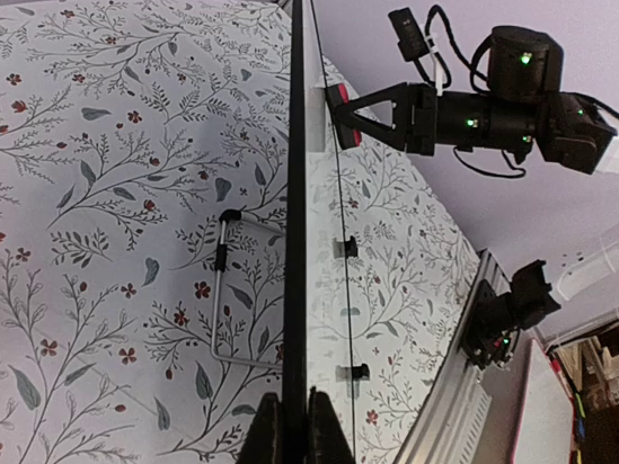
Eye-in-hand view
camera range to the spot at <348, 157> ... 0.596 metres
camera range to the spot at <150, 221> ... 0.329 metres
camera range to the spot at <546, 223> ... 0.696 metres
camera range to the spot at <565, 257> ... 0.494 metres
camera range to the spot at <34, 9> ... 0.333 metres
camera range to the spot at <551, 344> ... 0.750 metres
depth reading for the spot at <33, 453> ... 0.183 metres
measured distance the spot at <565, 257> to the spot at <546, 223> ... 0.235 metres
